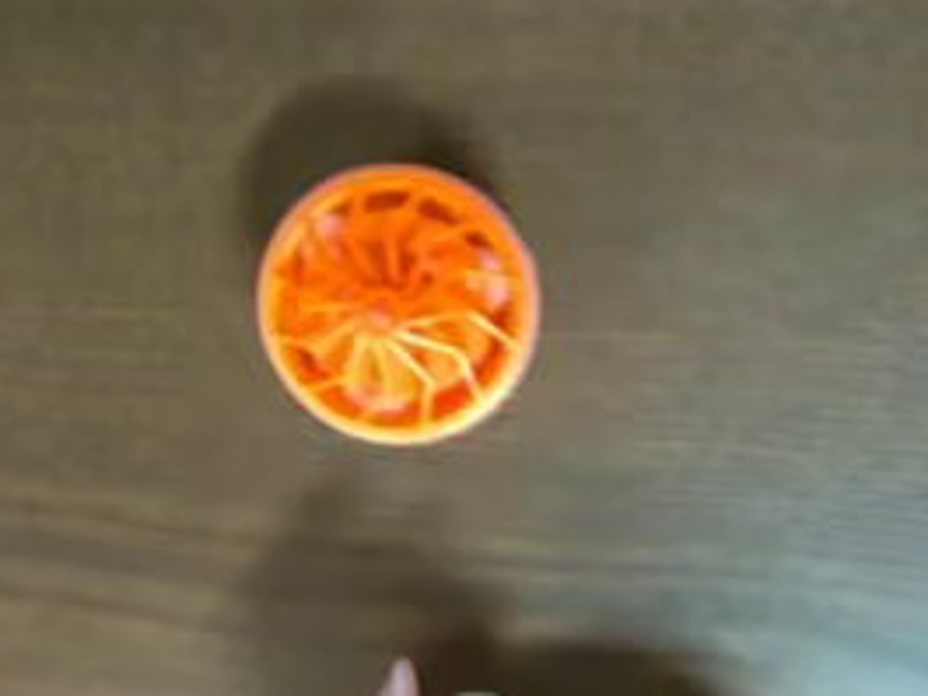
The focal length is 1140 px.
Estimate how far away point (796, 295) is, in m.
0.223
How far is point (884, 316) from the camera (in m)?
0.220
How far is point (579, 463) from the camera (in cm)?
23.1
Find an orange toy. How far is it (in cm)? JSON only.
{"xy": [397, 295], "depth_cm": 20.9}
